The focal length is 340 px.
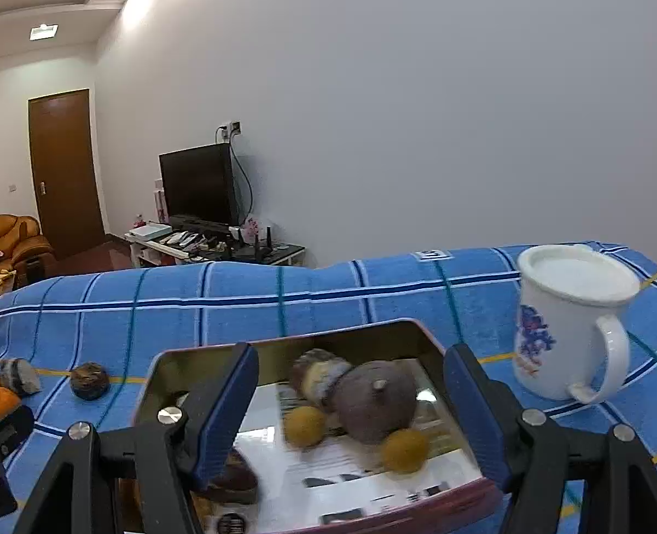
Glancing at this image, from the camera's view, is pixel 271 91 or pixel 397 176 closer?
pixel 397 176

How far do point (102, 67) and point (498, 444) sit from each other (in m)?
4.74

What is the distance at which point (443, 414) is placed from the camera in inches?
8.22

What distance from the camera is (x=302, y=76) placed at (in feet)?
4.40

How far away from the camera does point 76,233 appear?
3.45m

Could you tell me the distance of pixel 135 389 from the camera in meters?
0.25

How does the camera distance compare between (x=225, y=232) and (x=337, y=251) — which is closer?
(x=337, y=251)

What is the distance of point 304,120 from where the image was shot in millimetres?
1414

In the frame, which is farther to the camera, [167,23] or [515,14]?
[167,23]

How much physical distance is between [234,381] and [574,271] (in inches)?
9.34

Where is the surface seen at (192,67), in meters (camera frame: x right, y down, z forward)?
(-0.917, -1.300, 1.792)

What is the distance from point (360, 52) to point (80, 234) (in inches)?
162.43

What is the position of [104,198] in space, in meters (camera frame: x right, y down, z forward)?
(-2.957, -0.875, 3.627)

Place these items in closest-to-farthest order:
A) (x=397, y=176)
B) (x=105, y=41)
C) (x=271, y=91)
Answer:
1. (x=397, y=176)
2. (x=271, y=91)
3. (x=105, y=41)

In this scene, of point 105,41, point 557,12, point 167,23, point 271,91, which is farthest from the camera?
point 105,41

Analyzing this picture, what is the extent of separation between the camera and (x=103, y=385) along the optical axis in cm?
24.0

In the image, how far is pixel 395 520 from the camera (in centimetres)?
10.9

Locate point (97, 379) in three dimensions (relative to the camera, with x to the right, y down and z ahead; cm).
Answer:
(-20.8, 10.0, 23.6)

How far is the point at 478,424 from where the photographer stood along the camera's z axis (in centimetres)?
7.9

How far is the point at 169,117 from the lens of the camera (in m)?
2.10

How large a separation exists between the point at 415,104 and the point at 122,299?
3.729 feet

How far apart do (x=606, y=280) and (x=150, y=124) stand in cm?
297.3

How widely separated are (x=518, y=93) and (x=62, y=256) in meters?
4.74
